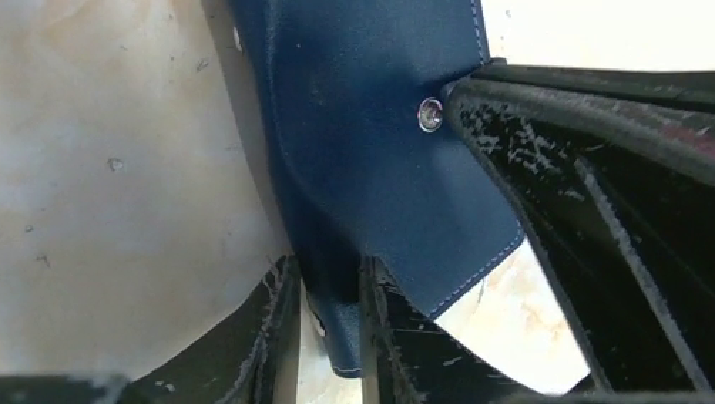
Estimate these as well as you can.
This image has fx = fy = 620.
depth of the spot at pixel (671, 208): 4.1 inches
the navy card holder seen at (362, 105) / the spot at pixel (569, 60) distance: 4.9 inches
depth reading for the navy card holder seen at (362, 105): 5.7 inches
